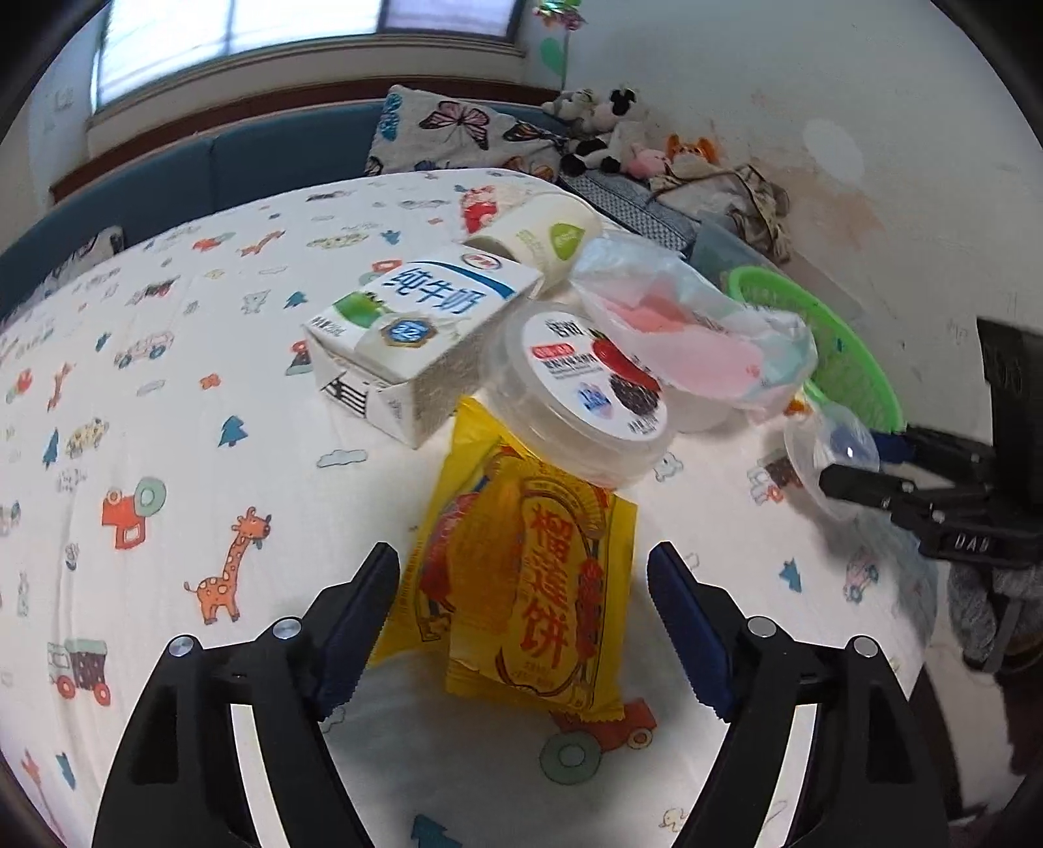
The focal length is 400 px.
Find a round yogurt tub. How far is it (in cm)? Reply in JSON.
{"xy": [562, 387], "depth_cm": 14.4}
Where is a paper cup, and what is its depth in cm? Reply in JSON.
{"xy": [545, 233], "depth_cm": 21.1}
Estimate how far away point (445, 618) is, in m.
0.09
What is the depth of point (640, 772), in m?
0.10
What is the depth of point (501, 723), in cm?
10.9
